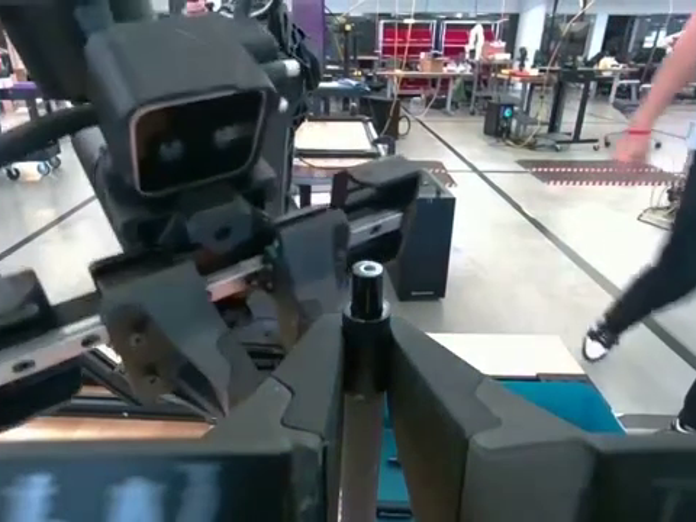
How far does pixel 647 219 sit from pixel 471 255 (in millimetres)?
1602

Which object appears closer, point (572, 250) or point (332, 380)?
point (332, 380)

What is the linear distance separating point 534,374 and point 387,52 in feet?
16.884

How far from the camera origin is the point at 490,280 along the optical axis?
2.704m

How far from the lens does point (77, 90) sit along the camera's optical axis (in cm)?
17.9

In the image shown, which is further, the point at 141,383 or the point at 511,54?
the point at 511,54

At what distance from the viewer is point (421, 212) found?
2.235m

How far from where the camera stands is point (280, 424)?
0.200 feet

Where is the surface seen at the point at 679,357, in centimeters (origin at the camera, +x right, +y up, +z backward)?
(143.7, -41.9, -210.1)

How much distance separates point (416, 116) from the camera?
19.644 ft

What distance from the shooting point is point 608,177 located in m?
4.449

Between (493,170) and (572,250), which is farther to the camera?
(493,170)

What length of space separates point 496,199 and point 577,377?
367.9 centimetres

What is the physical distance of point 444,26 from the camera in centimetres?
514.8

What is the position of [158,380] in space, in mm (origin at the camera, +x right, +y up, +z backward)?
(-67, -42, -162)

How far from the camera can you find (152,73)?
0.445ft

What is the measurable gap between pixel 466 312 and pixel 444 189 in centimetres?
62.4

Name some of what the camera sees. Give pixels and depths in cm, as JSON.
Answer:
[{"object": "black pen", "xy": [364, 313], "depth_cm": 9.8}]
